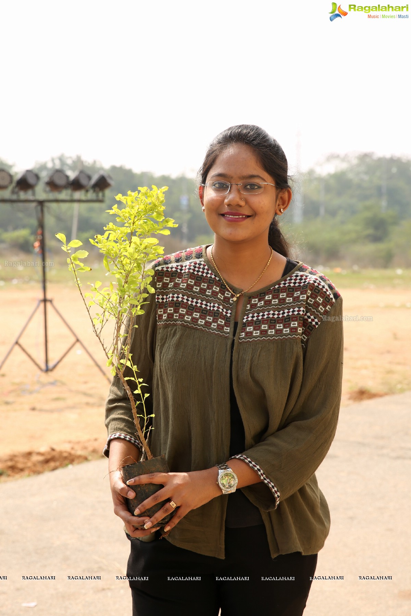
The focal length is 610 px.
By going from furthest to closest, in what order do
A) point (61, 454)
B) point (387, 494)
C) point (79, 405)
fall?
point (79, 405)
point (61, 454)
point (387, 494)

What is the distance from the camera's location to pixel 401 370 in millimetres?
8266

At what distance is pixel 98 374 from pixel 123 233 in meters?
6.91

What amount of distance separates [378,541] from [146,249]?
247cm

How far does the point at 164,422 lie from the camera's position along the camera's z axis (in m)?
1.65

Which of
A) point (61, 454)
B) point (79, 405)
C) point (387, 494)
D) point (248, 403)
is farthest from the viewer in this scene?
point (79, 405)

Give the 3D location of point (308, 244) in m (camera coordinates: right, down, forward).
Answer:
(4.97, -3.05, 29.56)

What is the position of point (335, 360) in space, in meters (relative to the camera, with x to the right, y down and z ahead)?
(0.34, 0.14, 1.58)

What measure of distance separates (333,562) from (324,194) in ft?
147

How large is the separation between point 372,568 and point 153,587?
5.79ft

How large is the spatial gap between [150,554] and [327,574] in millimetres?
1645

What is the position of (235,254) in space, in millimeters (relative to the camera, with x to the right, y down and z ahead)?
(83, -149, 1696)

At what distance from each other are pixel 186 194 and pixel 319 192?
16227mm

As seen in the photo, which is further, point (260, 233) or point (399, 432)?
point (399, 432)

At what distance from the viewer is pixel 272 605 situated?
5.12 feet

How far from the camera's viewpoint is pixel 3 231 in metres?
30.6

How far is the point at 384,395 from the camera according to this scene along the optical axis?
663 centimetres

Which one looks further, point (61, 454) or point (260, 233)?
point (61, 454)

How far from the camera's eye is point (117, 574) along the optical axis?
289cm

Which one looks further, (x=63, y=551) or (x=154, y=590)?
(x=63, y=551)

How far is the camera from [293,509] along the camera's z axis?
1649 millimetres

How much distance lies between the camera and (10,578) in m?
2.82

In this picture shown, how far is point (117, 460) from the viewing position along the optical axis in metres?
1.60
